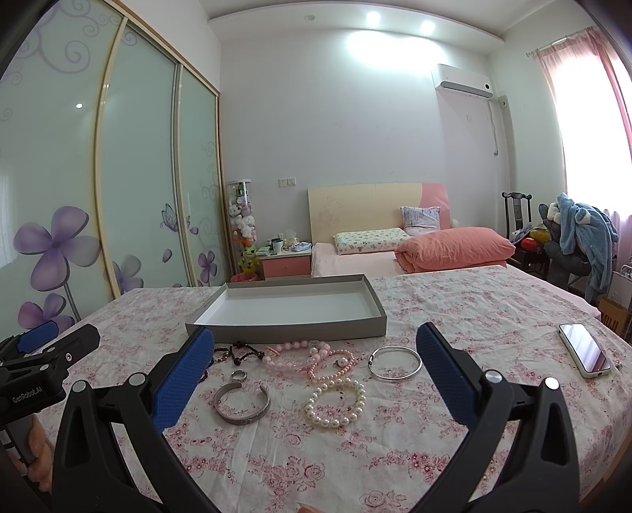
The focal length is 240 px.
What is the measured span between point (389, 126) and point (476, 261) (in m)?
1.729

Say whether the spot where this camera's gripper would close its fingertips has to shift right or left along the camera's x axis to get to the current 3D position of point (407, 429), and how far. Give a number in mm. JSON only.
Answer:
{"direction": "right", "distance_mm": 87}

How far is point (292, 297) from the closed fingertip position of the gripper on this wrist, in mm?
404

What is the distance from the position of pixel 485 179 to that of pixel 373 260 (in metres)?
1.943

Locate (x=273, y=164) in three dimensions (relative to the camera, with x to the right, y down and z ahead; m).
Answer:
(-0.421, -0.927, 2.314)

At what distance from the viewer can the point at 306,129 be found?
222.9 cm

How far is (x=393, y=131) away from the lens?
2216mm

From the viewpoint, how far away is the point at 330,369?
0.290m

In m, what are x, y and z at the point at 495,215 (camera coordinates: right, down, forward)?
(2.224, -0.510, 2.398)

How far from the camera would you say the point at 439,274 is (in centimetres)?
57.8

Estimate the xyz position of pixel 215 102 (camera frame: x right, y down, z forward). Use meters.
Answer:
(-1.074, -1.651, 2.072)

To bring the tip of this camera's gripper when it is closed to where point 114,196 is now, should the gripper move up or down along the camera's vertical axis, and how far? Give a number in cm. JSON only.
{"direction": "up", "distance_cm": 34.2}

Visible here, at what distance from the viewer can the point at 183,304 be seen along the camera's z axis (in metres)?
0.522

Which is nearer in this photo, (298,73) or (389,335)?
(389,335)

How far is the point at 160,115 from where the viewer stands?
122.3 cm

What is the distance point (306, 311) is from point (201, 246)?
1.695m

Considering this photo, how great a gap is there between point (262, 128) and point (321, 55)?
110.7 centimetres

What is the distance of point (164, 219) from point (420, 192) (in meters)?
2.311

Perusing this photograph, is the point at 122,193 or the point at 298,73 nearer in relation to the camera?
the point at 122,193

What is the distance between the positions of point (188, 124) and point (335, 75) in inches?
62.35

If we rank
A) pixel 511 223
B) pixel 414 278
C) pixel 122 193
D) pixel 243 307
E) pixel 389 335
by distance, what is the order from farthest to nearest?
pixel 511 223 → pixel 122 193 → pixel 414 278 → pixel 243 307 → pixel 389 335

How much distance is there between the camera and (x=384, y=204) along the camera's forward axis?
7.625 ft

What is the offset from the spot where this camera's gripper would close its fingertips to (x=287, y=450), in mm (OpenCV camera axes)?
(-27, 143, 42)

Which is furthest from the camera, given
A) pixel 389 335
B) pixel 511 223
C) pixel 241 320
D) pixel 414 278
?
pixel 511 223

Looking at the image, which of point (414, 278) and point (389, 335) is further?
point (414, 278)

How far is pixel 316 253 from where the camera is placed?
213.2 cm

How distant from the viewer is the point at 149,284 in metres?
1.185
